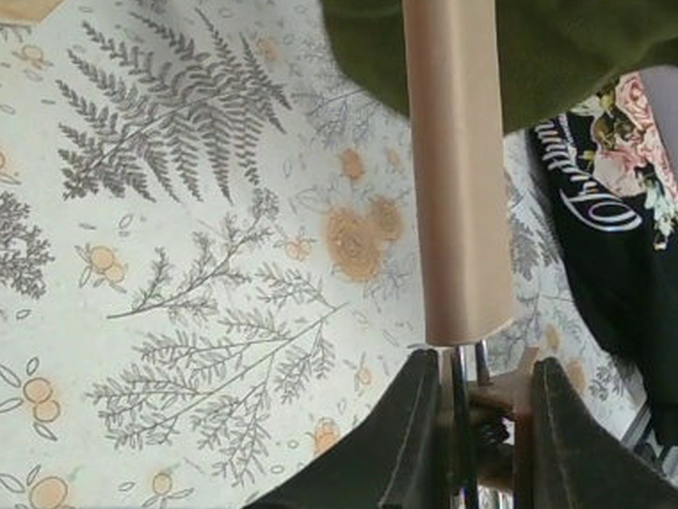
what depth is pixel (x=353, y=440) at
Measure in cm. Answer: Pixel (x=353, y=440) sits 10.0 cm from the camera.
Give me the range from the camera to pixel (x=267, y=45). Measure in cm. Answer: Along the camera's viewing axis, pixel (x=267, y=45) is 45.9 cm out.
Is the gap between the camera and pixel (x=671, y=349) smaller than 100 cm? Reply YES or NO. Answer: YES
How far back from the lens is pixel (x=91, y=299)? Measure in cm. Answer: Pixel (x=91, y=299) sits 32.6 cm from the camera.
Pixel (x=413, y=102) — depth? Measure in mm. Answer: Seen from the camera, pixel (x=413, y=102) lies at a depth of 125 mm.
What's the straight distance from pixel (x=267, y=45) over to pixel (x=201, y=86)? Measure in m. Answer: Pixel (x=267, y=45) and pixel (x=201, y=86) are 0.066 m apart.
